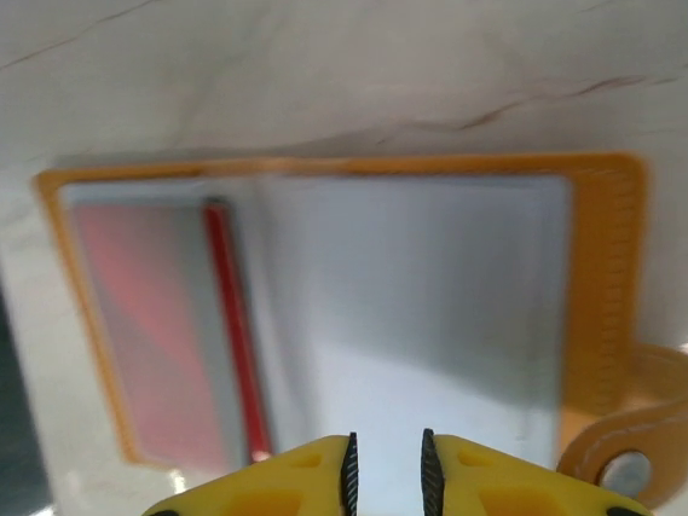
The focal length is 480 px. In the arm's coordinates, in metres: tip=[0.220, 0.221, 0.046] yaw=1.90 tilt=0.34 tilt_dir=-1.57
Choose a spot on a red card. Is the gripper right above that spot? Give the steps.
Red card: at (145, 329)
Going straight down, the gripper lands at: (426, 379)
Offset right in the image ≈ -0.083 m
Offset up in the image ≈ 0.005 m
Image right, in the arm's axes = (cos(yaw), sin(yaw)) = (cos(1.90), sin(1.90)) = (-0.323, 0.946)
Image up, in the arm's axes = (-sin(yaw), cos(yaw)) = (-0.946, -0.323)
Move = offset right * image right + offset up * image up = -0.083 * (-0.323, 0.946) + 0.005 * (-0.946, -0.323) = (0.022, -0.080) m
Goal = tip + move = (0.220, 0.221) + (0.022, -0.080) = (0.242, 0.141) m
Distance to move = sqrt(0.022^2 + (-0.080)^2) = 0.083 m
Lined up (within 0.02 m)? 0.083 >= 0.02, so no
